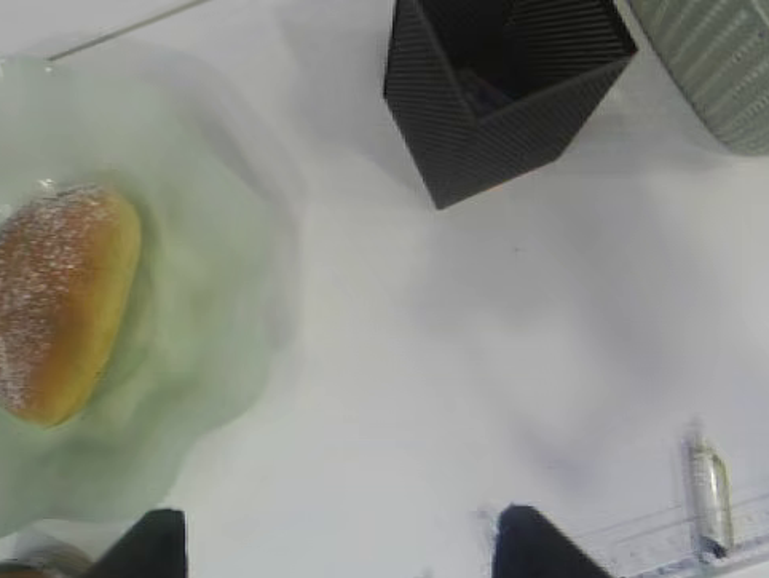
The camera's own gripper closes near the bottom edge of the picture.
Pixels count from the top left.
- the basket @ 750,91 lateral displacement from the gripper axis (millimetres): right: 191
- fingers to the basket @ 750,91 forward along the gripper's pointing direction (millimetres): 283
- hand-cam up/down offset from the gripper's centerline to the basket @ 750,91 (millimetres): up: 56
